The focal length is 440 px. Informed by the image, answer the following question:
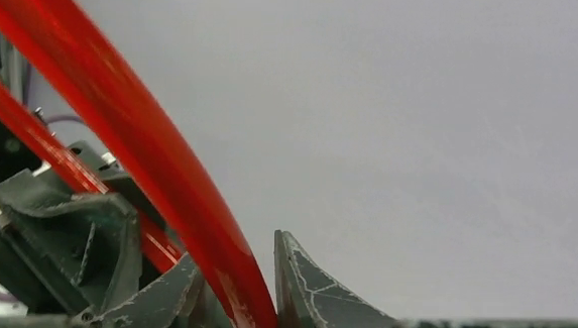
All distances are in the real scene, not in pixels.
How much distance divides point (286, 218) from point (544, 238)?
0.35m

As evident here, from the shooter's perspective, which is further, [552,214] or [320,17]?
[552,214]

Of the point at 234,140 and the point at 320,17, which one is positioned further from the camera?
the point at 234,140

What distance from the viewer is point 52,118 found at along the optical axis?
1.971ft

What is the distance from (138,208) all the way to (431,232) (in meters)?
0.52

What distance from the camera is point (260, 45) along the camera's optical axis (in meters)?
0.57

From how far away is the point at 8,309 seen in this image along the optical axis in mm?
338

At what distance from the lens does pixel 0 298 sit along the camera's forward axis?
1.137ft

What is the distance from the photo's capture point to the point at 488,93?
0.57m

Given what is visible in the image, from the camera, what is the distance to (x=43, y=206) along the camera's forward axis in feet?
0.69

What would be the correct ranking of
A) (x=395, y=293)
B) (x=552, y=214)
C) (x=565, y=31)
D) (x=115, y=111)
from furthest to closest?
(x=395, y=293) > (x=552, y=214) > (x=565, y=31) > (x=115, y=111)

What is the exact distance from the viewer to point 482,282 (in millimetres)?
645

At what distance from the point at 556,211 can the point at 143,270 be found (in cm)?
59.0

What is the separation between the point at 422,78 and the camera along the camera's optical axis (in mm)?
568

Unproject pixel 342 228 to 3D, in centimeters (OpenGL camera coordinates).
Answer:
(7.6, -9.4, -63.6)

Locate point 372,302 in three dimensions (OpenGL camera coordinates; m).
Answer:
(0.127, -0.212, -0.669)

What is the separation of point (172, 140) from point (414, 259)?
2.001 ft

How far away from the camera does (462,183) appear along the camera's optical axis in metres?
0.60

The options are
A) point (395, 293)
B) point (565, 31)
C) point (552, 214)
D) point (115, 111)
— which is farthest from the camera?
point (395, 293)

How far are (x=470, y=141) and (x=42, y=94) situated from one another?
0.59 metres

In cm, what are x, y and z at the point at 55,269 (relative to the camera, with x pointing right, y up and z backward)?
(-12.3, -5.6, -21.7)

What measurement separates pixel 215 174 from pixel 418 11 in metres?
0.34

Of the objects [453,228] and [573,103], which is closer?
[573,103]
